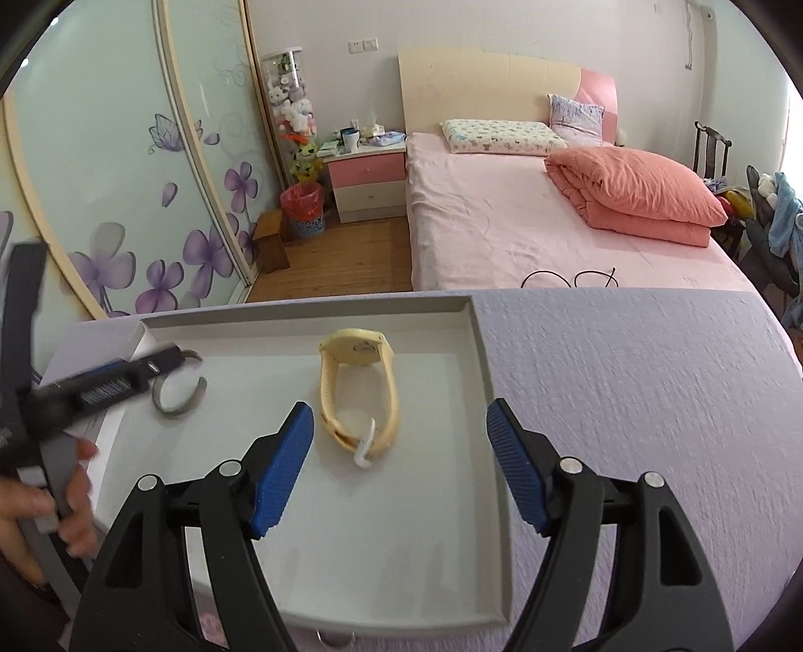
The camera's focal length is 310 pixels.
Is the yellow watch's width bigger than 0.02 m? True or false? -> True
